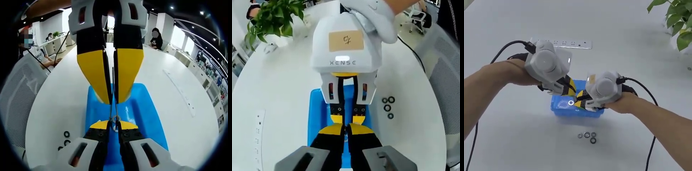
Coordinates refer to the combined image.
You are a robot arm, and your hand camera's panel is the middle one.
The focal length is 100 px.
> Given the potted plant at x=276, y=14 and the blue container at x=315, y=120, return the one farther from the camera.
The potted plant.
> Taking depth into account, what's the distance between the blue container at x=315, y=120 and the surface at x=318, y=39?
Approx. 17.9 cm.
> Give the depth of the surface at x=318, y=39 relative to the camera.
Approx. 6.9 cm.
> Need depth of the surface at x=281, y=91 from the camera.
Approx. 29.5 cm.
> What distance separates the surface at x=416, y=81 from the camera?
Approx. 24.4 cm.
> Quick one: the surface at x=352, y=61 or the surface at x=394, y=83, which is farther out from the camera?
The surface at x=394, y=83.
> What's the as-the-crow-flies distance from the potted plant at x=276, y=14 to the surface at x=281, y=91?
Approx. 32.3 cm.
